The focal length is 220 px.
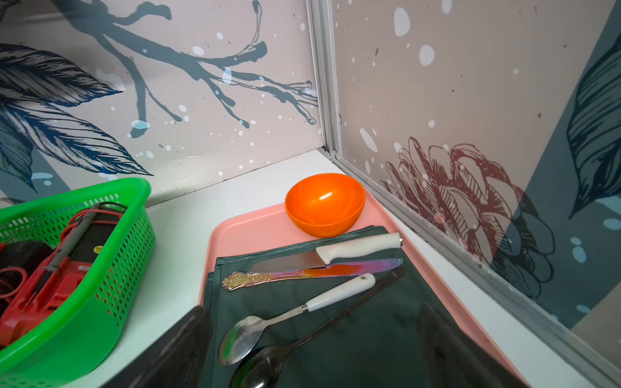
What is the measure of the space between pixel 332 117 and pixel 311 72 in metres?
0.116

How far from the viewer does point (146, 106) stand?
44.5cm

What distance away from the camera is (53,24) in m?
0.351

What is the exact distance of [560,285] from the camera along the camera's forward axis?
0.235 meters

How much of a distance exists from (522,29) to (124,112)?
615 millimetres

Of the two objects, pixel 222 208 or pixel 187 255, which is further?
pixel 222 208

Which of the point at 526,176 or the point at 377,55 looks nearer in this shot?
the point at 526,176

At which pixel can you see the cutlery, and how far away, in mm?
(339,292), 239 mm

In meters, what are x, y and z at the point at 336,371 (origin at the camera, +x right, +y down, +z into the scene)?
(0.021, 0.145, 0.188)

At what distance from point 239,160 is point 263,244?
29.5 cm

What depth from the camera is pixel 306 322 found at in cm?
22.6

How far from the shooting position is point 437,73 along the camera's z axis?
11.13 inches

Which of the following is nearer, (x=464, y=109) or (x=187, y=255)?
(x=464, y=109)

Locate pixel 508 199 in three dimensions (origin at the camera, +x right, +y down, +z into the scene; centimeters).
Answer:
(23.1, 0.9, 25.5)

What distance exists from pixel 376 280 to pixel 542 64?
24.7 cm

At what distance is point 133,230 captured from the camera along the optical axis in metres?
0.293

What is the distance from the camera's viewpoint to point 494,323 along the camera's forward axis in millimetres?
208

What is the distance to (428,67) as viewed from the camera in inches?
11.53
